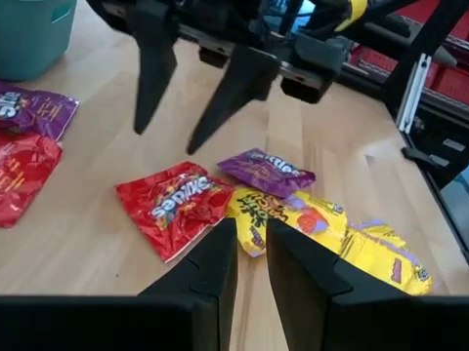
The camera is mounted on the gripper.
Operator: Working right-to-left across the frame, which of the purple candy packet at (256, 167) and the red candy packet at (176, 200) gets handled last, the red candy packet at (176, 200) or the purple candy packet at (256, 167)?
Robot: the red candy packet
Operator: Would shifting the yellow packet at (384, 261) to the left, in the camera's view, reduce its clearance from the red candy packet at (176, 200)?
Robot: yes
Operator: If the items were numbered upward starting from the bottom of the picture, which of the red candy packet at (176, 200) or the yellow packet at (384, 261) gets the larger number?
Robot: the red candy packet
Operator: To nest the purple candy packet at (256, 167) onto the yellow packet at (384, 261), which horizontal direction must the purple candy packet at (256, 167) move as the camera sees it: left or right?
Robot: right
